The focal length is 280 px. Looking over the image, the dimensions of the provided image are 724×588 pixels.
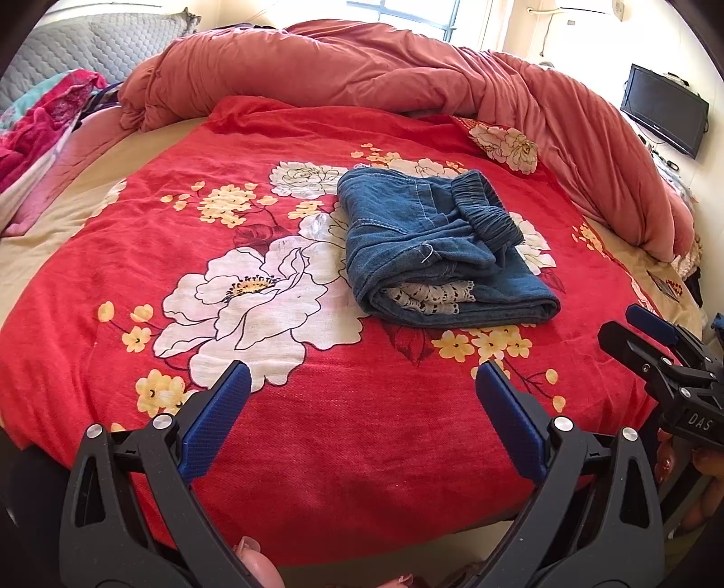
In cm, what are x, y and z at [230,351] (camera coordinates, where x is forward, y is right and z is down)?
(14.4, -7.4, 3.5)

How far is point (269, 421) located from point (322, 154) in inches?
15.53

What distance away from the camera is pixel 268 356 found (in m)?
0.14

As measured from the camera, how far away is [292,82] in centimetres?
46.9

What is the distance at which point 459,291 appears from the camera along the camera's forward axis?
0.609 ft

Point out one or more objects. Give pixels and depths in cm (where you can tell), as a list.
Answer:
- red floral blanket [281, 407]: 12.8 cm
- black screen [663, 108]
- bunched pink duvet [407, 76]: 47.4 cm

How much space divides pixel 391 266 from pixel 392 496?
0.411 ft

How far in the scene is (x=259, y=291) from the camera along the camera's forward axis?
0.18m

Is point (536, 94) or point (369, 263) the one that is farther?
point (536, 94)

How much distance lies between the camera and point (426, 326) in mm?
182

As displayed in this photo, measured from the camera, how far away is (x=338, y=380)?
0.465ft

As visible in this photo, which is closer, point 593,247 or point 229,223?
point 229,223

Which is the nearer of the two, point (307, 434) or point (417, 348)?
point (307, 434)

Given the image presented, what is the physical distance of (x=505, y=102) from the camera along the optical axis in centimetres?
48.3

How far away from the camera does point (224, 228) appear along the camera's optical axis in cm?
23.8

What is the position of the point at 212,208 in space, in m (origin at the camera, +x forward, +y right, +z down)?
(0.259, -0.158, -0.086)

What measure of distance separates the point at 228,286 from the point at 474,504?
0.21 meters

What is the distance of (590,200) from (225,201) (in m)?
0.75
